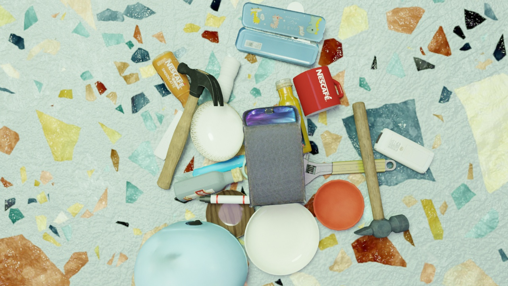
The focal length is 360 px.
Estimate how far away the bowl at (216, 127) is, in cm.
88.2
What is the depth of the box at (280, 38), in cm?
89.7
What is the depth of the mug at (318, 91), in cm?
88.0
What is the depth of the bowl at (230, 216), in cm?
90.1
